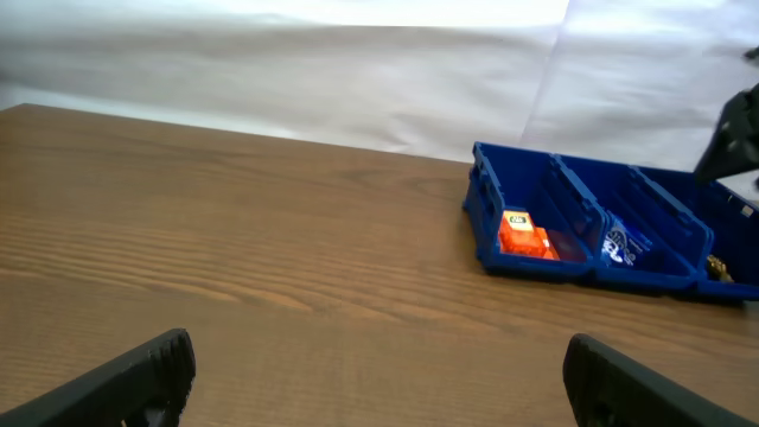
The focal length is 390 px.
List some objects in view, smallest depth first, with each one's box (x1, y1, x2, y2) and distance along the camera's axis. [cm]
1. blue plastic bin: [561, 157, 713, 291], 37.1 cm
2. orange box: [498, 211, 559, 260], 39.3 cm
3. blue plastic package: [601, 210, 655, 269], 39.7 cm
4. blue plastic bin: [640, 167, 759, 300], 41.3 cm
5. blue plastic bin: [464, 142, 606, 281], 48.0 cm

